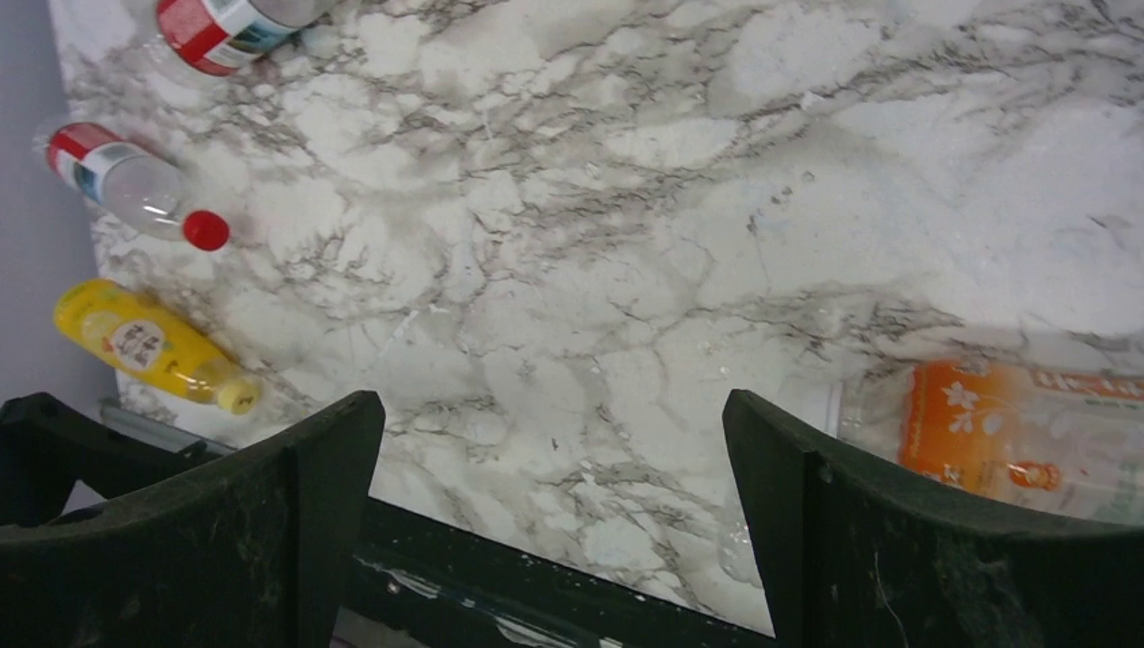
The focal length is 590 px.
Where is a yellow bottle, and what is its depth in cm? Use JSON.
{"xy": [108, 317], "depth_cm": 53.9}
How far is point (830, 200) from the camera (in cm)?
29.2
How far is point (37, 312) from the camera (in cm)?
63.4
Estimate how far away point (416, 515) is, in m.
0.485
